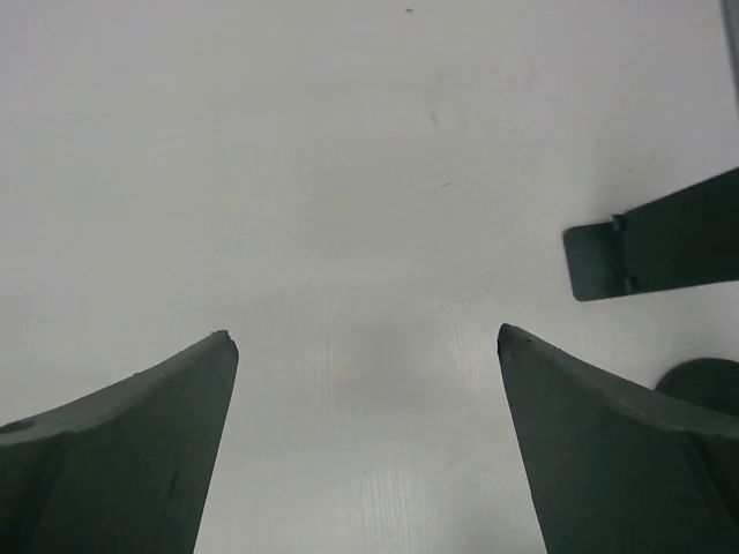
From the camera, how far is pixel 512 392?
0.135 meters

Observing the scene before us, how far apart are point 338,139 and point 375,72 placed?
0.256 ft

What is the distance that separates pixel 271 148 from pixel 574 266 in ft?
1.005

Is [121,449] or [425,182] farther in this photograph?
[425,182]

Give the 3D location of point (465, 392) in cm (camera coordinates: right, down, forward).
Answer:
(8.6, 9.9, 40.5)

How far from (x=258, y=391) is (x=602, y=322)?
32.0 centimetres

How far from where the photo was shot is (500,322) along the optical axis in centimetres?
41.1

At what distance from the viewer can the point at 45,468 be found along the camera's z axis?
2.48 inches

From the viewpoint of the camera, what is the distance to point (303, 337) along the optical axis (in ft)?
1.364

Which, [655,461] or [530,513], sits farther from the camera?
[530,513]

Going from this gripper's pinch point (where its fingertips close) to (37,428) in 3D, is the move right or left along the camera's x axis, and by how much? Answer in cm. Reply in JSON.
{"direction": "left", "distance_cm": 5.3}

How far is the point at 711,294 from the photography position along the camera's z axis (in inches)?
16.06

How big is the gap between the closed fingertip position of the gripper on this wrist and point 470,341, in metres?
0.279

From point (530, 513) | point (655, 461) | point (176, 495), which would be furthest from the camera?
point (530, 513)

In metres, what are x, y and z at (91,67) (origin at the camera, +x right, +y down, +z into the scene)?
(-0.284, -0.220, 0.454)

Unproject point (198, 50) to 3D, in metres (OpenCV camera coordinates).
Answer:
(-0.175, -0.236, 0.452)

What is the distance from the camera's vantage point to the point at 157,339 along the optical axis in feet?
1.378

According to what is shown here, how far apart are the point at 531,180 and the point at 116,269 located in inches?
15.98

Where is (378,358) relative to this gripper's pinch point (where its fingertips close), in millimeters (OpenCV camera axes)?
(8, 51, 262)

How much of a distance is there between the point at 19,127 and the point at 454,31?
447 millimetres

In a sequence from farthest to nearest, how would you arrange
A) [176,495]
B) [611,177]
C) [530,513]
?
[611,177], [530,513], [176,495]

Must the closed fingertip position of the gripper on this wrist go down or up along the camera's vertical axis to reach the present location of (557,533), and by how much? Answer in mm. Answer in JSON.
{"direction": "down", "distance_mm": 41}

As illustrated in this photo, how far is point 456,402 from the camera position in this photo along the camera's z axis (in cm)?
40.4

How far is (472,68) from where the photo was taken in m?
0.441

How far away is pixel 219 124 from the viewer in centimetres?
44.2

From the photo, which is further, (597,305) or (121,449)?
(597,305)

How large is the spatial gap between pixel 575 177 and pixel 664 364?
18.9 centimetres
